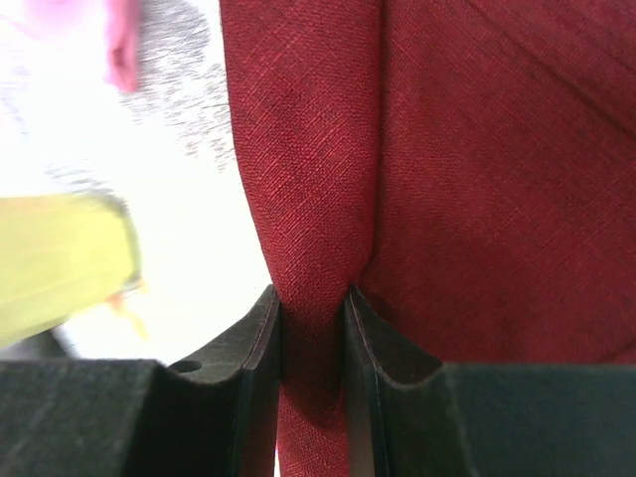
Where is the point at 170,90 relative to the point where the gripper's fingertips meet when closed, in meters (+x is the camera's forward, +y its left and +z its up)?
(0.047, 0.074, 0.096)

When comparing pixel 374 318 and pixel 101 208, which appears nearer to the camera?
pixel 374 318

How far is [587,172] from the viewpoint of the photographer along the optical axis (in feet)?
0.328

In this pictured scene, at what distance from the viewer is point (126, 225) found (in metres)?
0.248

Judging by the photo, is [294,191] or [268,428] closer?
[268,428]

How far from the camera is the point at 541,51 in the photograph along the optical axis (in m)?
0.100

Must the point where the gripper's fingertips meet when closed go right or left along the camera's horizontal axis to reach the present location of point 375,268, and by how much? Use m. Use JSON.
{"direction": "right", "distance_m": 0.021}

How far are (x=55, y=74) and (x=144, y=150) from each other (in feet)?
0.364

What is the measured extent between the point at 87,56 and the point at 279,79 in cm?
15.8

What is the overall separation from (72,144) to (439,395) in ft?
1.024

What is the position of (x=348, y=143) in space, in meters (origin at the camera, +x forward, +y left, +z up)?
(0.116, -0.009, 0.029)

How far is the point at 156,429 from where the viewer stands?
3.6 cm

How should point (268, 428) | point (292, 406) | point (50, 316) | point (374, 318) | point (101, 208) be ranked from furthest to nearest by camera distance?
1. point (101, 208)
2. point (50, 316)
3. point (292, 406)
4. point (374, 318)
5. point (268, 428)

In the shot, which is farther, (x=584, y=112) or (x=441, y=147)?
(x=441, y=147)

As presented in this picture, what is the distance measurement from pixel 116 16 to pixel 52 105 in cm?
12.8

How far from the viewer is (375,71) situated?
11.8cm

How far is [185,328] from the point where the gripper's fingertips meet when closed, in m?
0.126

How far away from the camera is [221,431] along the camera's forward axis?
56 mm

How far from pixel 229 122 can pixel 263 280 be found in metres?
0.075

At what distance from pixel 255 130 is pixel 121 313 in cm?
22.9

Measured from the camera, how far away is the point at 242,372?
0.068m

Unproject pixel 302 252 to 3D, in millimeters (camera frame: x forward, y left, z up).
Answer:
(118, 5, -3)

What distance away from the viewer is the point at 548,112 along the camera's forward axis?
0.102m

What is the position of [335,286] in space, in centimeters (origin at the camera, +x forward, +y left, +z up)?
(12.1, -0.5, -1.4)

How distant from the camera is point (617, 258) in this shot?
10.0 cm

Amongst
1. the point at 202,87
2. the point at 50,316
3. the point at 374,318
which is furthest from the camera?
the point at 50,316

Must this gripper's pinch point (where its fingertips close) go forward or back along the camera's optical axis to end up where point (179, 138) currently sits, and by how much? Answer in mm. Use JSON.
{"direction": "forward", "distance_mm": 52}
